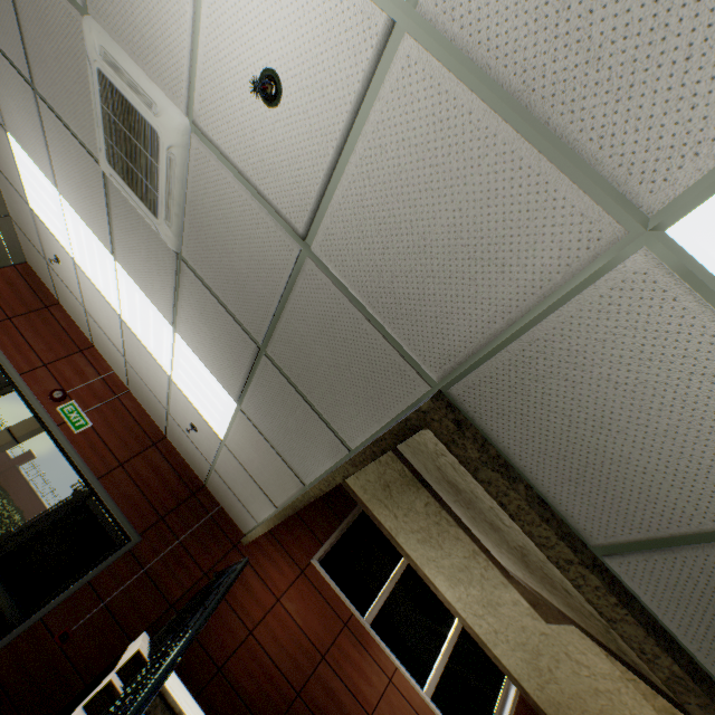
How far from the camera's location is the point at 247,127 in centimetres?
175

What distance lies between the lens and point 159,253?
2.95 m

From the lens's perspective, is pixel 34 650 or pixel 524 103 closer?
pixel 524 103

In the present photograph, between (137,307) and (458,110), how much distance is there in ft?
12.5

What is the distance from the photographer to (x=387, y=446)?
2078 mm

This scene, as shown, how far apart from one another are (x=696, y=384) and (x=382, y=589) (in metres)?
6.33

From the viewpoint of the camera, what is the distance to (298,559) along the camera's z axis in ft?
18.5

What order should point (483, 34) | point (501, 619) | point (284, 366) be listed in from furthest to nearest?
point (501, 619)
point (284, 366)
point (483, 34)

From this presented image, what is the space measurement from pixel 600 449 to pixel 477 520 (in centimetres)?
263

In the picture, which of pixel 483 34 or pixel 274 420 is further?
pixel 274 420

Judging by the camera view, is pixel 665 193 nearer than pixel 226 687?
Yes

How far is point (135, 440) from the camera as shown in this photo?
5.52 meters

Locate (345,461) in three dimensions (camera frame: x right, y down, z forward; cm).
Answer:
(-8, 72, 245)

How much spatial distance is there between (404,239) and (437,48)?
61cm

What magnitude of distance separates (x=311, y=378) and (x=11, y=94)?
13.2ft

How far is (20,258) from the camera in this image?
6098mm

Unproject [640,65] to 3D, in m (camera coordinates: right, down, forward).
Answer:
(0.70, -0.72, 0.88)

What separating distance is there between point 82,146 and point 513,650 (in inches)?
327

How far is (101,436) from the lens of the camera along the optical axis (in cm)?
536

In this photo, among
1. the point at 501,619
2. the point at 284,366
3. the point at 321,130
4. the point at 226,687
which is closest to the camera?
the point at 321,130

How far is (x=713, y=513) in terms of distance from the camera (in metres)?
1.24

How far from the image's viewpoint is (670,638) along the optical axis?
158cm

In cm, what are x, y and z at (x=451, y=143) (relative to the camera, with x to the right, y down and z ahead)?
(32, -73, 122)
